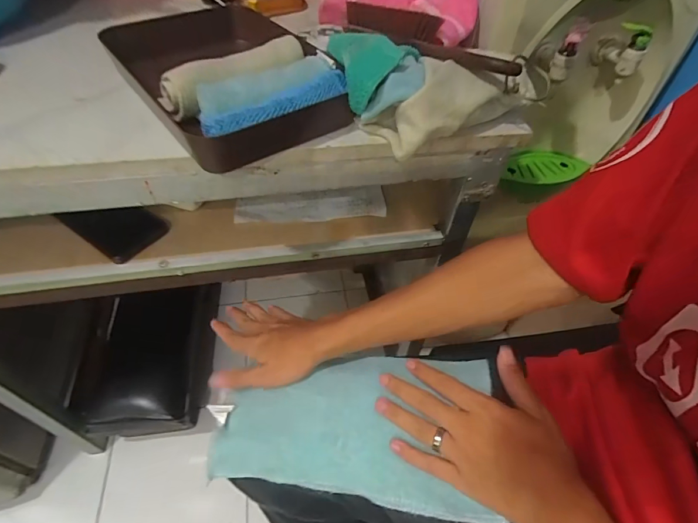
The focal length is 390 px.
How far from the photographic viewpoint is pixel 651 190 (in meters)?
0.240

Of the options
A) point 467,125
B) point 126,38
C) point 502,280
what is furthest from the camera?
point 126,38

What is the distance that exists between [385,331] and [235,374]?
6.64 inches

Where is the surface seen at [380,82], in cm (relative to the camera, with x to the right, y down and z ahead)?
(2.8, -15.9, 34.3)

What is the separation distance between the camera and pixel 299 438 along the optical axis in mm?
373

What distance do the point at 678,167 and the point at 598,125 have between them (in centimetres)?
49.8

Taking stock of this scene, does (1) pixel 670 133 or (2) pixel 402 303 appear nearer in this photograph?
(1) pixel 670 133

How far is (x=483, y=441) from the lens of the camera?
0.990 ft

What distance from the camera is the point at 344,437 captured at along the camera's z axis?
36.2 centimetres

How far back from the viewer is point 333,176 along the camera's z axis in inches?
16.03

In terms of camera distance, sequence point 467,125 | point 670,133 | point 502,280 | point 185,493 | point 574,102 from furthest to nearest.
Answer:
1. point 185,493
2. point 574,102
3. point 467,125
4. point 502,280
5. point 670,133

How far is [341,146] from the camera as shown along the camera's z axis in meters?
0.380

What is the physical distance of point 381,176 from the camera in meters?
0.418

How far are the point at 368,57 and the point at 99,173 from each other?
265 mm

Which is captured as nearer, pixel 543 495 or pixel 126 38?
pixel 543 495

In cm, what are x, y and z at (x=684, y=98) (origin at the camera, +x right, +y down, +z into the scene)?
(20.8, -10.1, 24.0)

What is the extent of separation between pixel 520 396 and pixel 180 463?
84.9 centimetres

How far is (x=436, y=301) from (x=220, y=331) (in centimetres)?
26.0

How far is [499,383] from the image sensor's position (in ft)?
1.145

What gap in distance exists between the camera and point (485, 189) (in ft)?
1.522

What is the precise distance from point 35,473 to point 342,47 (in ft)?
3.476

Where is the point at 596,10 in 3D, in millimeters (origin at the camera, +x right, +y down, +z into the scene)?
(331, -335, 517)
